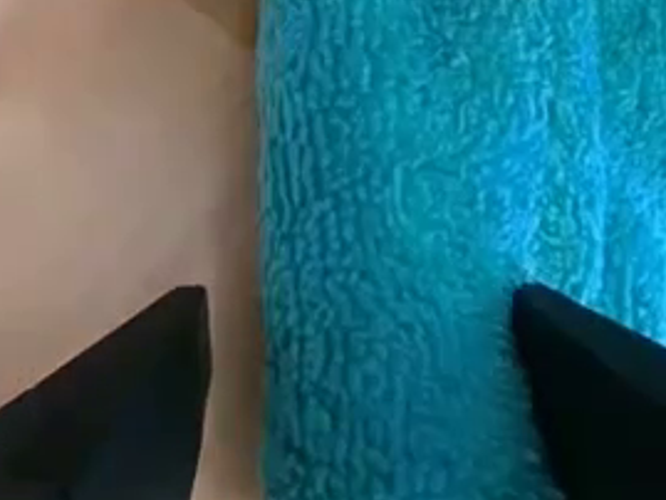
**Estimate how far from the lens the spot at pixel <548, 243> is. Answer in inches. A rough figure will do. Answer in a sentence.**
Seen from the camera, the spot at pixel <548, 243> lies at a depth of 5 inches.

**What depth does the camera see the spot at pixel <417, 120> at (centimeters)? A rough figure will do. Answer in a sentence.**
From the viewpoint of this photo, the spot at pixel <417, 120> is 11 centimeters away.

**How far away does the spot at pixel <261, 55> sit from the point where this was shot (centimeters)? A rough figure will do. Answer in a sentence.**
The distance between the lens and the spot at pixel <261, 55> is 12 centimeters.

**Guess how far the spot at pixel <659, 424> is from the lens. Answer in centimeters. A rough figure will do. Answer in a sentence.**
Seen from the camera, the spot at pixel <659, 424> lies at a depth of 7 centimeters.

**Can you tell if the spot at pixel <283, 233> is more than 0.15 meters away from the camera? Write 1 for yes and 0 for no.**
0

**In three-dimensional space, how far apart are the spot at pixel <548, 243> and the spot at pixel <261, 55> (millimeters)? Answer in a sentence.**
In the real scene, the spot at pixel <548, 243> and the spot at pixel <261, 55> are separated by 50 millimeters, point to point.

